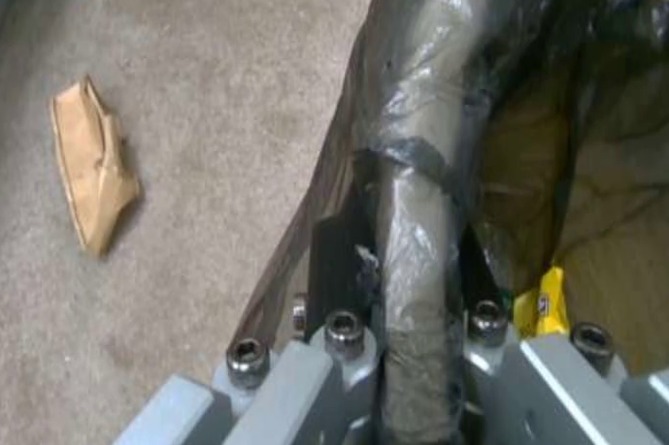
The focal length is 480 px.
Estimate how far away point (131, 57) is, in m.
0.73
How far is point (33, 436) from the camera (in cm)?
49.0
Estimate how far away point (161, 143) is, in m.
0.65
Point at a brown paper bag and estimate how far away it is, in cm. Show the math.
Pixel: (99, 184)
Edges: (68, 88), (114, 227)
Size in the image = √((114 - 68)² + (227 - 88)²) = 146 px
Actual size ≈ 18.4 cm
Distance = focal length · actual size / size in the image = 480 · 18.4 / 146 = 60.5 cm
